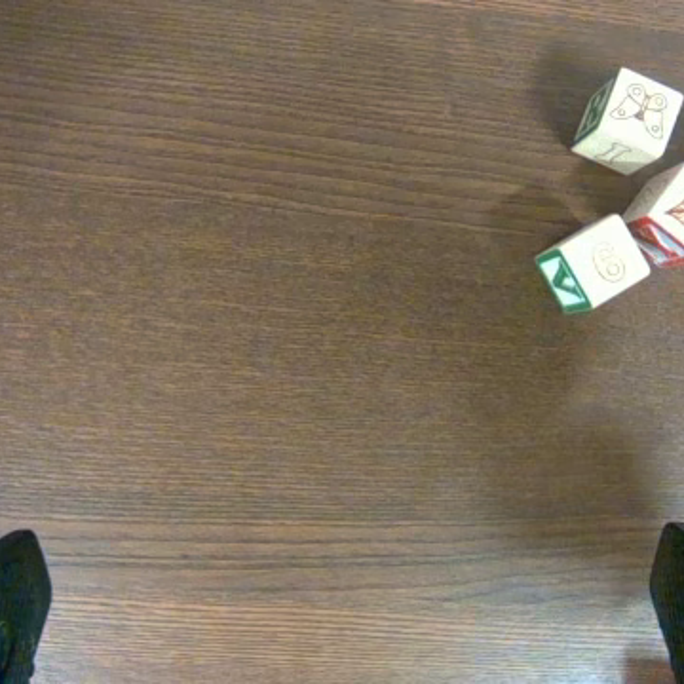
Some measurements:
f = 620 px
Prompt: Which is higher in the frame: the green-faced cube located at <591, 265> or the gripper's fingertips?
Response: the green-faced cube located at <591, 265>

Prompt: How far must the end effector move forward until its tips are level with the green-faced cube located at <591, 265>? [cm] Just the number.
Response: 17.4

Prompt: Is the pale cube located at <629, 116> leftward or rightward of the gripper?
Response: right

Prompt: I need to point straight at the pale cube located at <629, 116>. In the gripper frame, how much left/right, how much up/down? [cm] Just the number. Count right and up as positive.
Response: [11.6, 4.4]

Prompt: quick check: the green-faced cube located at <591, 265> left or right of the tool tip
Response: right

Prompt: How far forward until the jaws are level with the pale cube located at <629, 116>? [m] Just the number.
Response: 0.204

